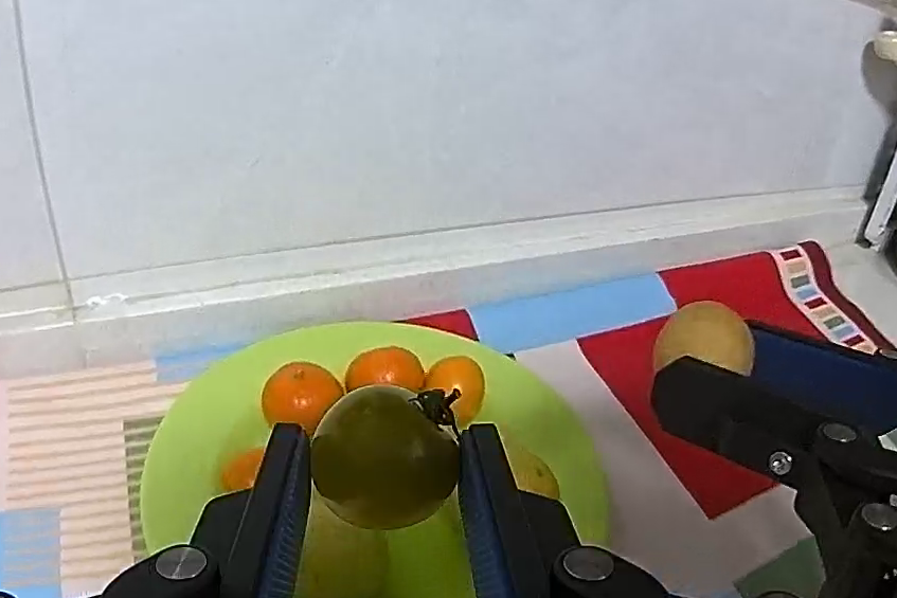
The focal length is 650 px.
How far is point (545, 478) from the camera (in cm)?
26.1
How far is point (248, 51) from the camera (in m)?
0.301
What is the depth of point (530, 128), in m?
0.380
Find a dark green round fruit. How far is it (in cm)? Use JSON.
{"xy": [381, 457], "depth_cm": 11.3}
